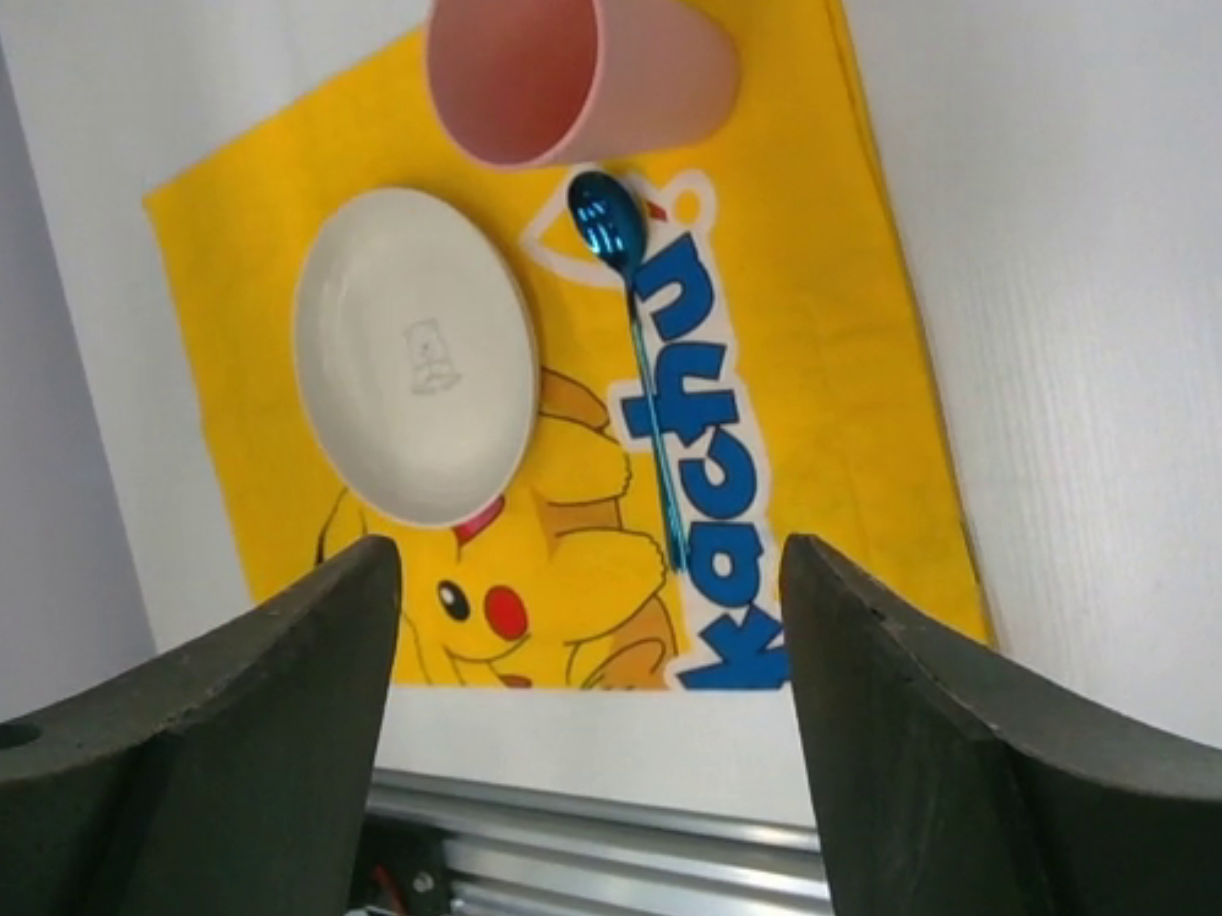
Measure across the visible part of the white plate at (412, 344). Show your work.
True span ≈ 19.7 cm
Opposite edges: (416, 192), (416, 525)
Span in the image = 525 - 192 = 333 px
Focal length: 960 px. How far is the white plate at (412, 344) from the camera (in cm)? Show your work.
Distance from the camera = focal length × true span / span in the image = 960 × 19.7 / 333 = 56.8 cm
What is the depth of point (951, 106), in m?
0.387
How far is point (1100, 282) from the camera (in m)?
0.368
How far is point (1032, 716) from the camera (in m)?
0.078
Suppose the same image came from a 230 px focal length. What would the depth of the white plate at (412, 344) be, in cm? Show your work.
Distance from the camera = focal length × true span / span in the image = 230 × 19.7 / 333 = 13.6 cm
